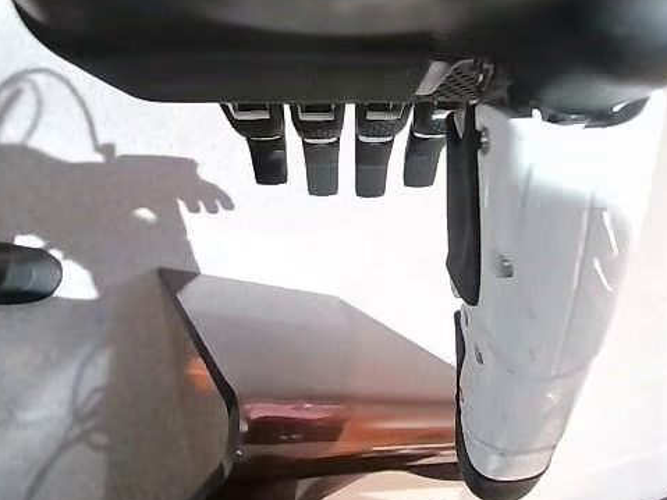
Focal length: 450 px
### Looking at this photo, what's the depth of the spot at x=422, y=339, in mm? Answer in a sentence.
It's roughly 813 mm from the lens.

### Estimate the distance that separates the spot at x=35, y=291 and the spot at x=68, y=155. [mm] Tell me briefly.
~157 mm

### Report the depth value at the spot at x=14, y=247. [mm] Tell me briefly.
Looks like 505 mm.

